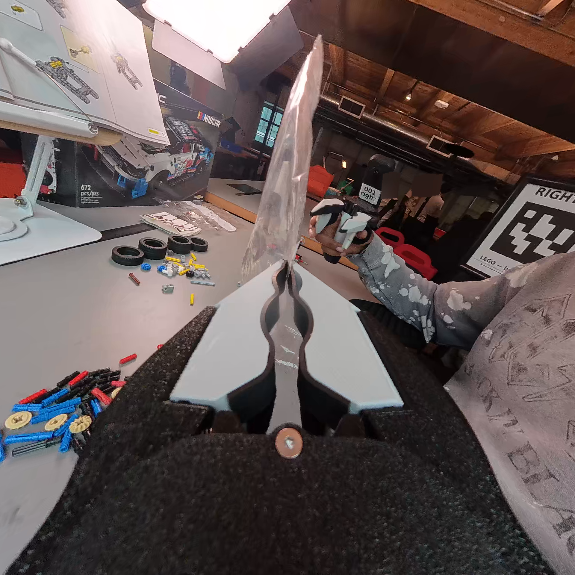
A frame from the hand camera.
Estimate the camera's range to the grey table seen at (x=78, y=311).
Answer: 271 millimetres
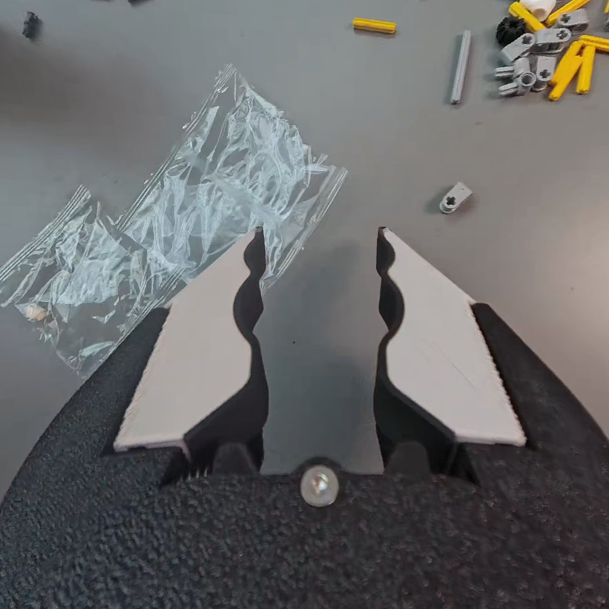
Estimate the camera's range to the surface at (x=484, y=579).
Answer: 46 millimetres
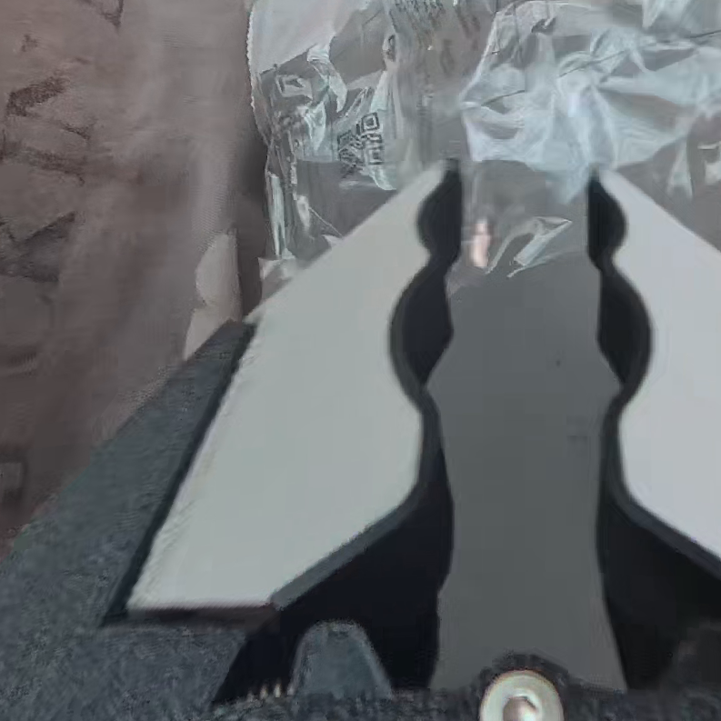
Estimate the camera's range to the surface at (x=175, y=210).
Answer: 277 millimetres
